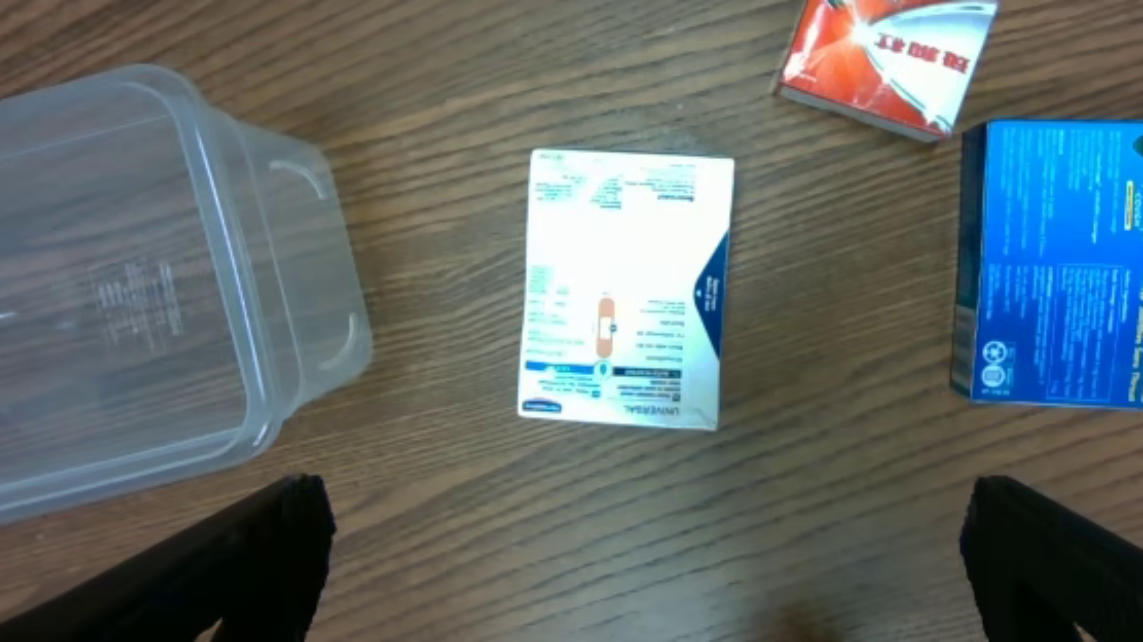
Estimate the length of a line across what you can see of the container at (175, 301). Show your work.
Actual size ≈ 13.3 cm
Edge pixels: (92, 77), (190, 473)
Apparent size = sqrt((190 - 92)^2 + (473 - 77)^2) = 408 px
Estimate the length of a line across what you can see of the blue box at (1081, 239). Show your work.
Actual size ≈ 11.2 cm
Edge pixels: (1073, 407), (1088, 121)
Apparent size = sqrt((1088 - 1073)^2 + (407 - 121)^2) = 286 px
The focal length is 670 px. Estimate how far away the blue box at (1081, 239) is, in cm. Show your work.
Distance from the camera = focal length * actual size / apparent size = 670 * 11.2 / 286 = 26.2 cm
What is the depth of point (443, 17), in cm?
30.2
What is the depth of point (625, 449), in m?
0.305
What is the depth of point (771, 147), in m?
0.293
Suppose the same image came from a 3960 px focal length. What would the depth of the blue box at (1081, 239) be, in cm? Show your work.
Distance from the camera = focal length * actual size / apparent size = 3960 * 11.2 / 286 = 155.1 cm
